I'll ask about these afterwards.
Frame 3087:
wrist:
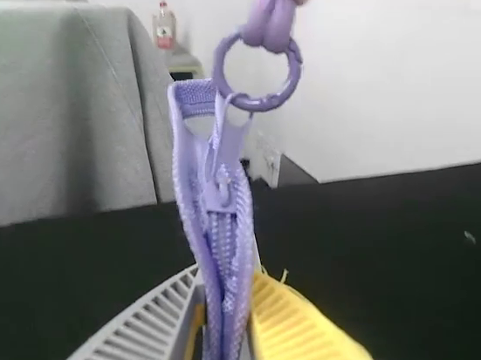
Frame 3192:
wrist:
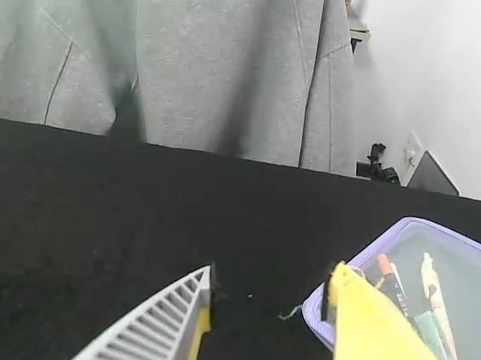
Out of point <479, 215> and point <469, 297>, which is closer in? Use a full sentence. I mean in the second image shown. Checking point <479, 215> against point <469, 297>, the one with less depth is point <469, 297>.
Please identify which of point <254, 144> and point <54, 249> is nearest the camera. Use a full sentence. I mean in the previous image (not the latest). Comparing point <254, 144> with point <54, 249>, the nearer to the camera is point <54, 249>.
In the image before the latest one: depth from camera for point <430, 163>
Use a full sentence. The z-distance from the camera to point <430, 163> is 0.896 metres.
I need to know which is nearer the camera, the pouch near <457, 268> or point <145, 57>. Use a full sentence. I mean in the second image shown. Of the pouch near <457, 268> and point <145, 57>, the one in front from the camera's view is the pouch near <457, 268>.
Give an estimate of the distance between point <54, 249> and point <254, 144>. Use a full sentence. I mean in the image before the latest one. The actual distance between point <54, 249> and point <254, 144> is close to 1.495 metres.
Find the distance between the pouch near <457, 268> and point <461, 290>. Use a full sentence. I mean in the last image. The distance of the pouch near <457, 268> from point <461, 290> is about 0.026 metres.
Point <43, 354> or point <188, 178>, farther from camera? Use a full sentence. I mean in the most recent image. Between point <43, 354> and point <188, 178>, the object deeper in the scene is point <188, 178>.
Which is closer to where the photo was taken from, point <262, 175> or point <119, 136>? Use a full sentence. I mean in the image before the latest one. Looking at point <262, 175> and point <119, 136>, the camera sits closer to point <119, 136>.
